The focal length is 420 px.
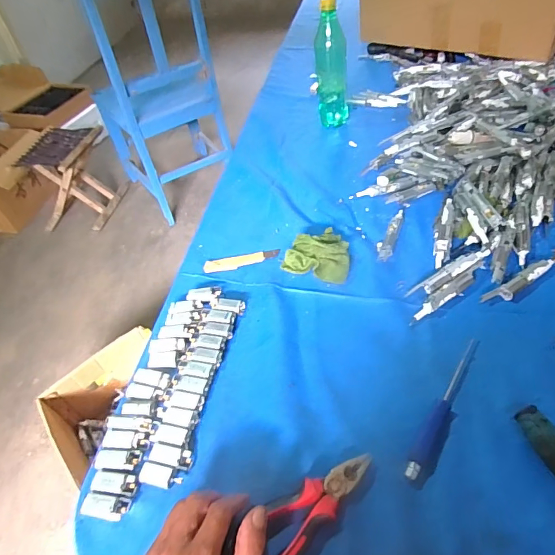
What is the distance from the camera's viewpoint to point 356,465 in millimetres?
420

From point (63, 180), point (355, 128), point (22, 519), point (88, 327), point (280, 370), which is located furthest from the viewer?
point (63, 180)

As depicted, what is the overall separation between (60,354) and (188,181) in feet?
2.954

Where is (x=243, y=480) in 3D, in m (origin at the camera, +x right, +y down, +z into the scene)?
(-0.034, 0.207, 0.438)

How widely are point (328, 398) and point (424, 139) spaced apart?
52.2cm

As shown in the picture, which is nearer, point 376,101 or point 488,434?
point 488,434

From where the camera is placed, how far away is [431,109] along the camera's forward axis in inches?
32.74

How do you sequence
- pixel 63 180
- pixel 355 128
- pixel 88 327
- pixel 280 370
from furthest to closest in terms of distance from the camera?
pixel 63 180 > pixel 88 327 > pixel 355 128 > pixel 280 370

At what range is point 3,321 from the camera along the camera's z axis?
1522 millimetres

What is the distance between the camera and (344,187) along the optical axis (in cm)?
74.5

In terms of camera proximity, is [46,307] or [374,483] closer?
[374,483]

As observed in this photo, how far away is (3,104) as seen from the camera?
200.1cm

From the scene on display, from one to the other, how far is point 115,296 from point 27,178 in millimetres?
697

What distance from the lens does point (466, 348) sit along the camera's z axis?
19.28 inches

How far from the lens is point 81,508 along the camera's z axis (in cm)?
43.9

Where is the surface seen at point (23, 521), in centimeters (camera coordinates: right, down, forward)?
(-61.4, 59.3, 107.7)

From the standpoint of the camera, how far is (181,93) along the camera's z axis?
148.3 centimetres

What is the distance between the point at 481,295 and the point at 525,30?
0.664 m

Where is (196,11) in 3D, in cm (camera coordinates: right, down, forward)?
(-25.7, -85.2, 134.0)

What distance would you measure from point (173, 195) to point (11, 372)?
2.971ft

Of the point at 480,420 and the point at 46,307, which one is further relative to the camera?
the point at 46,307

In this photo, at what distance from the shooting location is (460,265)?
1.827ft

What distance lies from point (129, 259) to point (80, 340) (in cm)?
37.5
